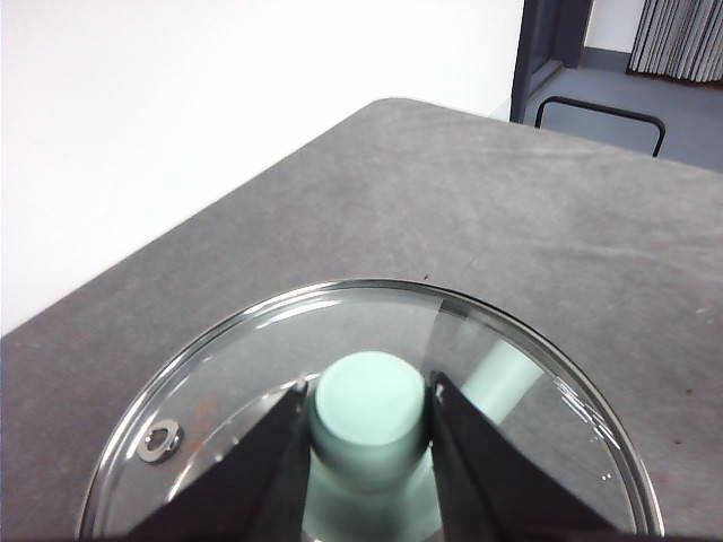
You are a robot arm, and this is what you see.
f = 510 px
range offset the point at (582,244) behind the point at (499,374)	36.6 centimetres
the point at (246,81) range from camera	60.9 centimetres
camera proximity the point at (376,175) vs the lid near (226,384)	the lid near (226,384)
the point at (284,228) depth (from camera)	58.5 centimetres
